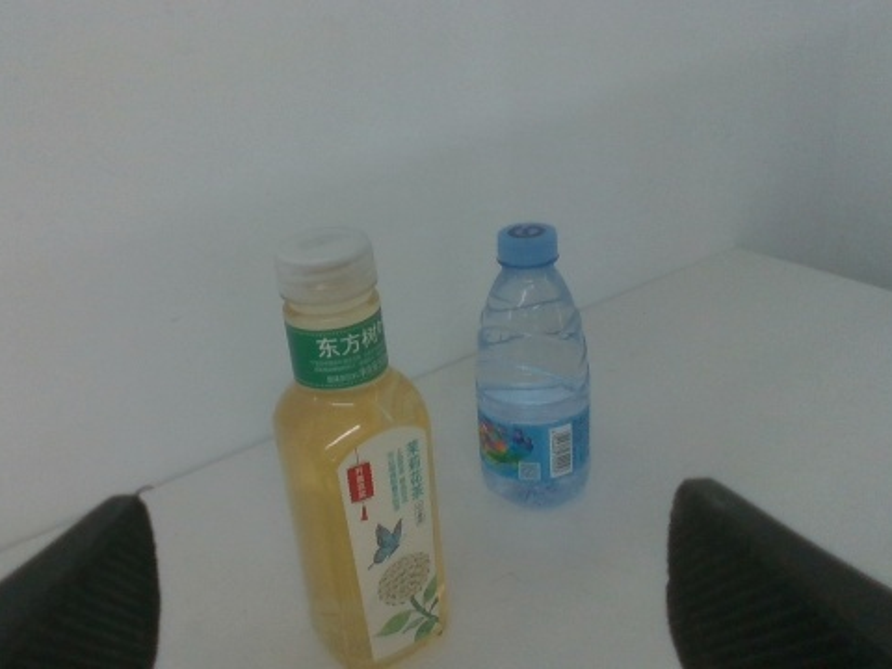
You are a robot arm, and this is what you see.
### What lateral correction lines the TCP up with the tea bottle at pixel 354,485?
0.016 m left.

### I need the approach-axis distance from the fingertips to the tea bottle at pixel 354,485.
0.201 m.

